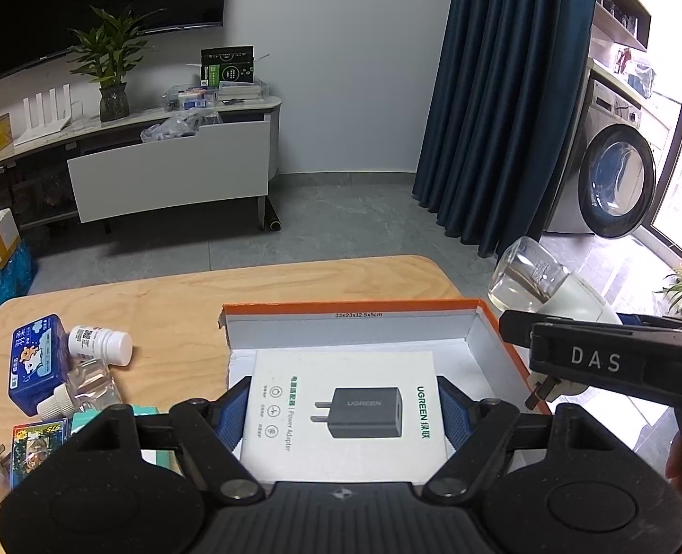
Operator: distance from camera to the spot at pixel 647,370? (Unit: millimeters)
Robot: Depth: 76 mm.
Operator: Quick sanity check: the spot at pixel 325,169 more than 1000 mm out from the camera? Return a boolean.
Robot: True
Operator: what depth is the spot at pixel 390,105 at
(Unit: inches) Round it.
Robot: The depth is 57 in.
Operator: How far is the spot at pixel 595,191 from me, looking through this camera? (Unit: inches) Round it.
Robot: Around 49 in.
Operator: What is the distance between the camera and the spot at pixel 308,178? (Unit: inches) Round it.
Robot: I'd say 62 in.
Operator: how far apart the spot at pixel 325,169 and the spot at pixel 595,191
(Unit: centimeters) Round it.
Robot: Close to 124 cm.
